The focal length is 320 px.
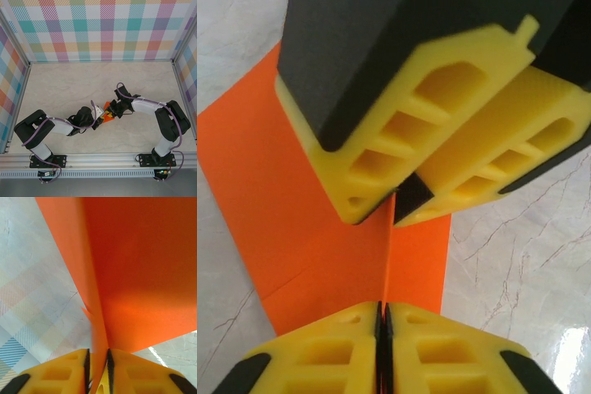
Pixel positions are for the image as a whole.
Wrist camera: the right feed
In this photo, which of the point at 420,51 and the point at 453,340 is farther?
the point at 453,340

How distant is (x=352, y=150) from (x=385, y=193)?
0.064ft

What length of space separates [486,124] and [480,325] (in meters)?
0.086

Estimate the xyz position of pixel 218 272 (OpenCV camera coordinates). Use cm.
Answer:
(-7.1, 3.1, 12.6)

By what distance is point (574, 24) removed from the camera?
0.216ft

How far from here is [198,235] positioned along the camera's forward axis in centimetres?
13.3

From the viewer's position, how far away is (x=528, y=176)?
0.090 meters

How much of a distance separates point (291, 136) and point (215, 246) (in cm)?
5.6

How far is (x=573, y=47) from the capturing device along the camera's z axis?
6.5cm

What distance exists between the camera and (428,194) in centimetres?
8.7

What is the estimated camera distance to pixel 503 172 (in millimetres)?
85

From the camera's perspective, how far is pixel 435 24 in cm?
4.2

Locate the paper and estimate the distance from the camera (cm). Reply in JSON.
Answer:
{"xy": [320, 205], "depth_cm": 12.7}

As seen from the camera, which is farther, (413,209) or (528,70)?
(413,209)

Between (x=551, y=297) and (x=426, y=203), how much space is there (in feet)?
0.278

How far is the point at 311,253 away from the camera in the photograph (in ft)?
0.405

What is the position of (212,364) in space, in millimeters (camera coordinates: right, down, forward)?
(-64, 59, 110)

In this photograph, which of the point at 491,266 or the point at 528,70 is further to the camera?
the point at 491,266
